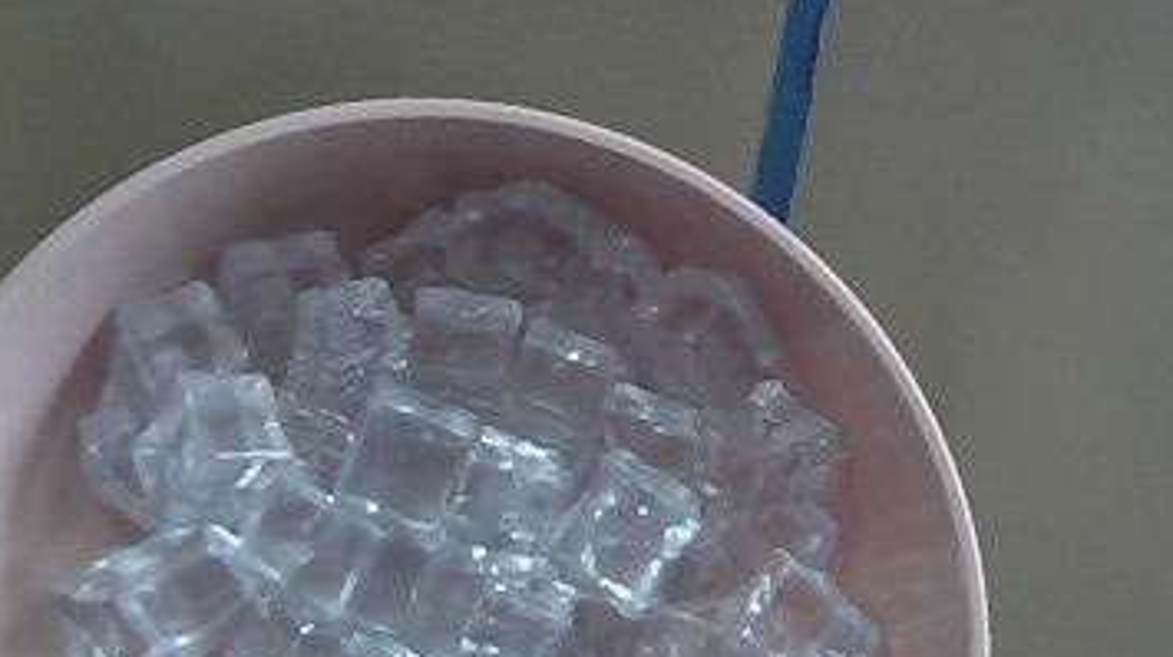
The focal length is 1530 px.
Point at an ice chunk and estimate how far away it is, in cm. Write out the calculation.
Location: (176, 331)
Opposite edges: (111, 372), (226, 313)
Size in pixels = sqrt((226 - 111)**2 + (372 - 313)**2) = 129 px
True size ~ 2.5 cm
Depth = focal length * true size / size in pixels = 1530 * 2.5 / 129 = 29.7 cm
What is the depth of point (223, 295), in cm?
31.7
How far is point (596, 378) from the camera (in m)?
0.319
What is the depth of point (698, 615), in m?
0.323
